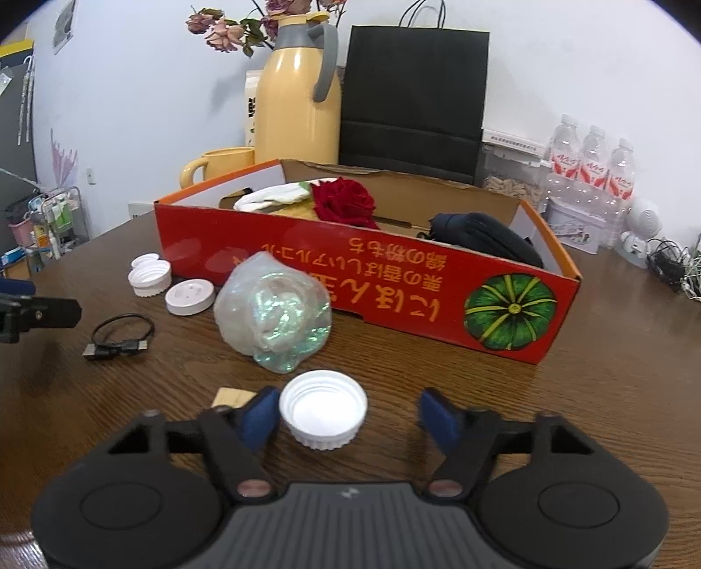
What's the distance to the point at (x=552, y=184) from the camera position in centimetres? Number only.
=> 47
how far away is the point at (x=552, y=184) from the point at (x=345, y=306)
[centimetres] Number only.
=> 50
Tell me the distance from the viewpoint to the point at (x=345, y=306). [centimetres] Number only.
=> 22
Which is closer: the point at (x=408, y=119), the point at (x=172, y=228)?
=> point at (x=172, y=228)
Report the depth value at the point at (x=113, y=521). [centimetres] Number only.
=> 4
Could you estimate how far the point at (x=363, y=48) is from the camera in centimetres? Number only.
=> 43
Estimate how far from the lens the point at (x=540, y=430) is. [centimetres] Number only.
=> 7
